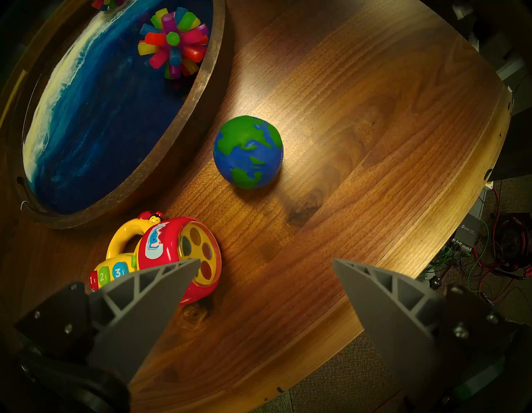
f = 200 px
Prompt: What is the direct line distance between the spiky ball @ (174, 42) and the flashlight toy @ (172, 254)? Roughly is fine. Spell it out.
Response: Eight inches

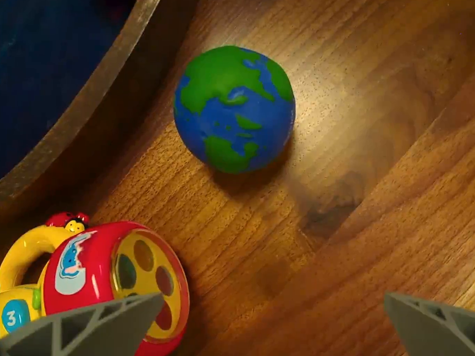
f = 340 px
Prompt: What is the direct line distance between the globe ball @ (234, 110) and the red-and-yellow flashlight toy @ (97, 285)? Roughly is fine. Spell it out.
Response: Four inches

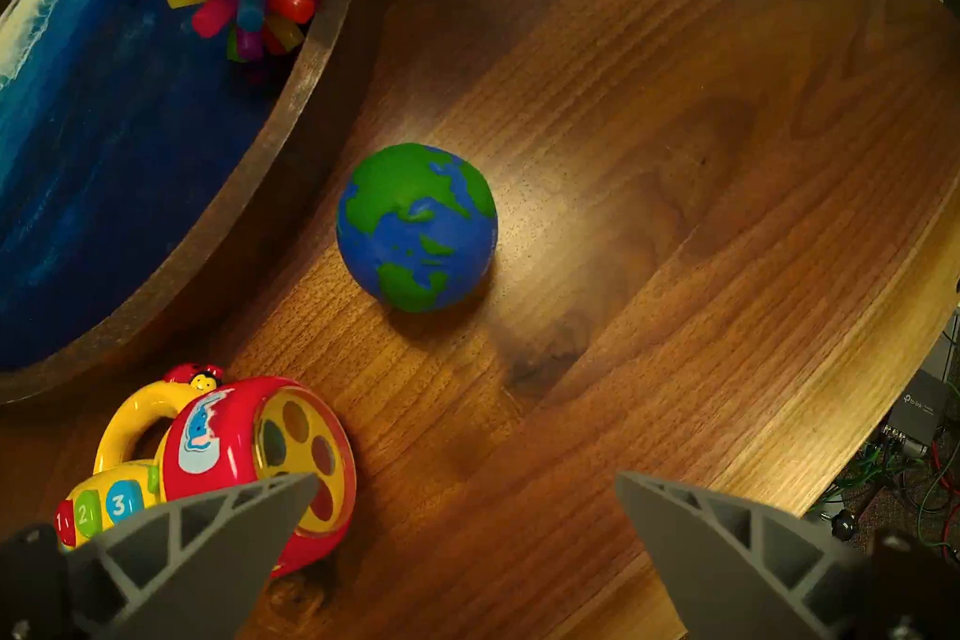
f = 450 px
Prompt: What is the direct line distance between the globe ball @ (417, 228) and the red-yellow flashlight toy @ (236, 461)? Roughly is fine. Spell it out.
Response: Four inches

